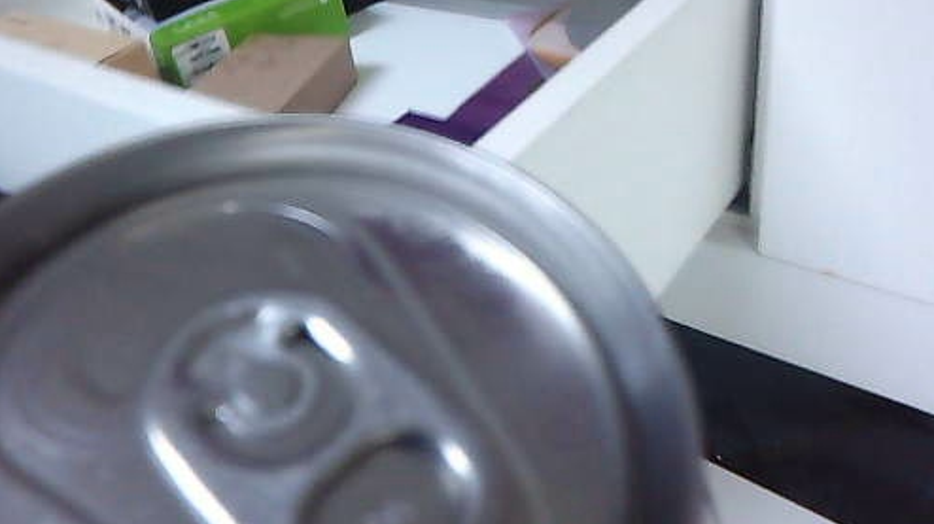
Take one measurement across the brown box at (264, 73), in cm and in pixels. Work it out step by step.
Real size ≈ 9.7 cm
Endpoints: (207, 73), (354, 73)
Size in the image = 354 - 207 = 147 px
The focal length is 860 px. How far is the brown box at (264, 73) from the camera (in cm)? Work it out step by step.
Depth = focal length · real size / size in the image = 860 · 9.7 / 147 = 56.7 cm
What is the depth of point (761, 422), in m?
0.532
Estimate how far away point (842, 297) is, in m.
0.448
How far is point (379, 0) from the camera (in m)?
0.684
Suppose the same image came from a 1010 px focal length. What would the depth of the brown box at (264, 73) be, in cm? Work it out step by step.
Depth = focal length · real size / size in the image = 1010 · 9.7 / 147 = 66.6 cm
